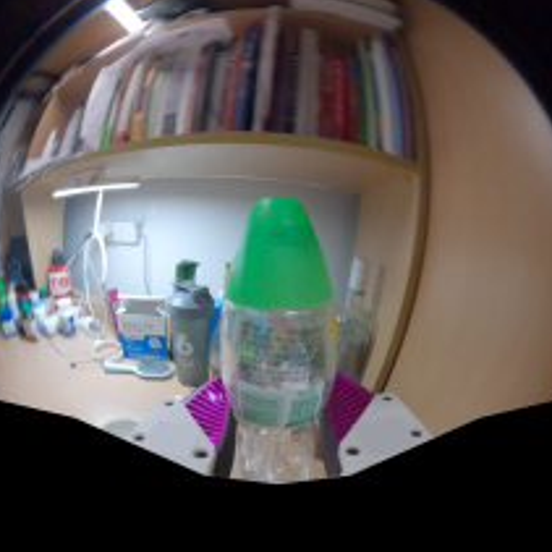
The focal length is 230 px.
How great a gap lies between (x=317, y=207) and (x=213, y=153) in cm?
38.5

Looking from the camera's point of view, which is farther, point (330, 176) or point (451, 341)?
point (330, 176)

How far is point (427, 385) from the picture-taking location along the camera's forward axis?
0.22 meters

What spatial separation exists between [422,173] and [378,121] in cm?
11.0

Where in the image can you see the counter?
(64,364)

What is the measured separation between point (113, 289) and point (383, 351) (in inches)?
24.21

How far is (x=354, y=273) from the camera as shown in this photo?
373 millimetres

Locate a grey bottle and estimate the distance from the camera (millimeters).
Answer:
(192,325), 391 millimeters

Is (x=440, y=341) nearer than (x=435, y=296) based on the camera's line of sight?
Yes

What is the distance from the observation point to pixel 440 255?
242 mm

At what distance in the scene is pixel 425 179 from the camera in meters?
0.26

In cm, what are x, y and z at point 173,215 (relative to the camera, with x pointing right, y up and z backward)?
(-31.4, 18.5, -63.9)

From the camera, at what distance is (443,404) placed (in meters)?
0.18

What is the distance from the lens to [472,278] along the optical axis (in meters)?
0.18

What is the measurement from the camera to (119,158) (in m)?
0.28

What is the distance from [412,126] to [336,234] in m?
0.41

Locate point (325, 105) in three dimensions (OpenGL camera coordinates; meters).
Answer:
(0.080, 0.275, -0.287)

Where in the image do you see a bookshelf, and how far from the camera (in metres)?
(234, 147), 0.287 metres

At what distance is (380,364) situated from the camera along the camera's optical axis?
1.079ft

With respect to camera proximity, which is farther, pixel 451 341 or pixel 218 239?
pixel 218 239
